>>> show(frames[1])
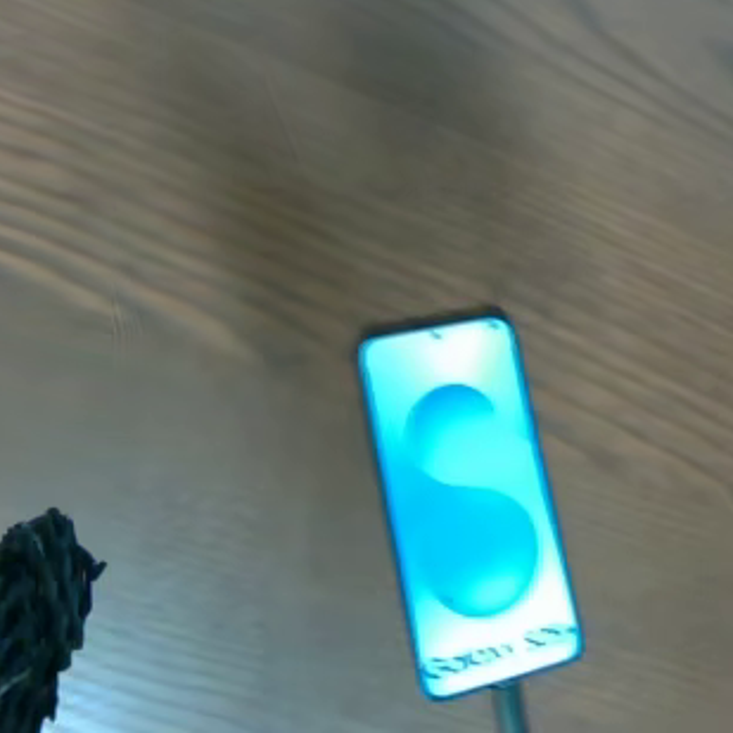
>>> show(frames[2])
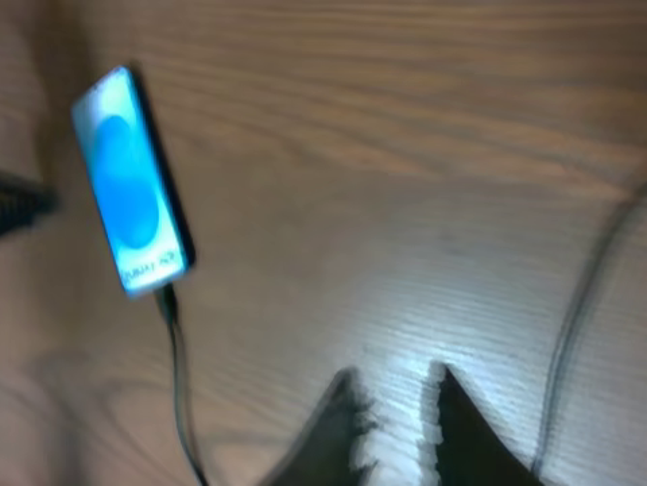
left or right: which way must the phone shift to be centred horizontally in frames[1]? left
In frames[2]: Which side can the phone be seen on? left
